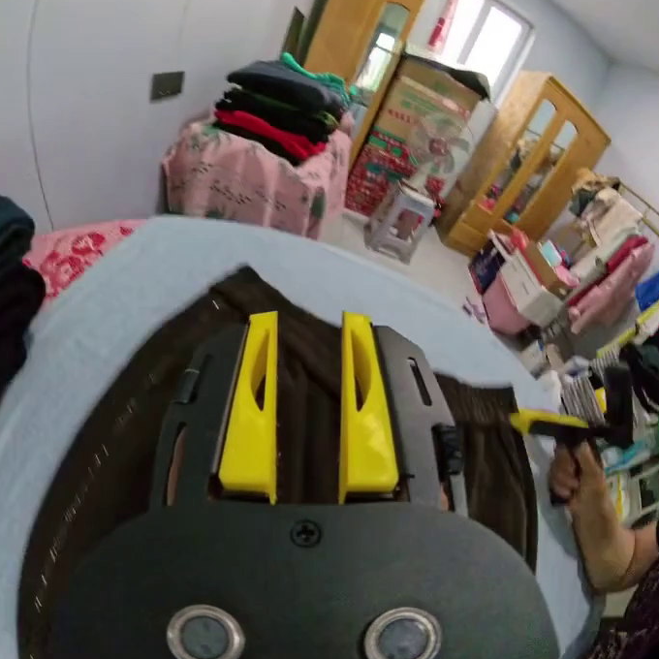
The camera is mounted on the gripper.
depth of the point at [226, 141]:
73 cm.
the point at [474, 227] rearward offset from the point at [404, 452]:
250 cm.
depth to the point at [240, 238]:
36 cm.
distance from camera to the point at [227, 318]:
26 cm.
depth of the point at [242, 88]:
71 cm.
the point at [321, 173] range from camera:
88 cm.
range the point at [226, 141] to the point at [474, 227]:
267 cm.
